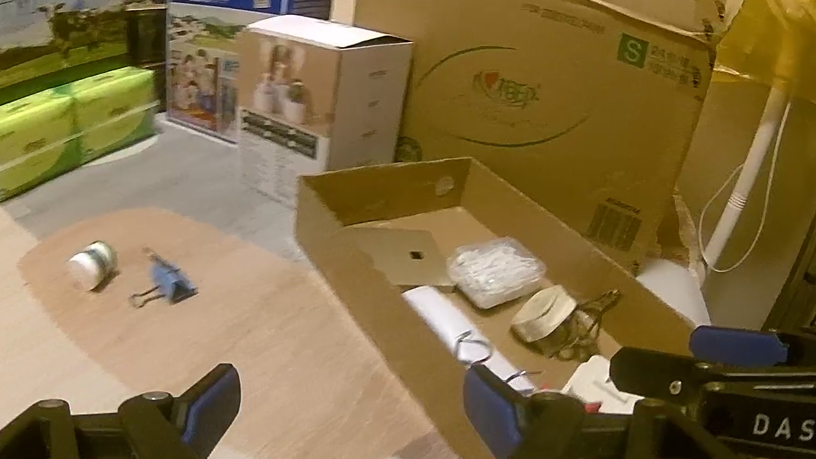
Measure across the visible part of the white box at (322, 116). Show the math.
Real size ≈ 18.2 cm
Edge pixels: (237, 102), (399, 129)
Size in the image = √((399 − 237)² + (129 − 102)²) = 164 px
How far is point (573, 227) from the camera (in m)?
0.497
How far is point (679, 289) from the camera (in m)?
0.477
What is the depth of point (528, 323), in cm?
36.3
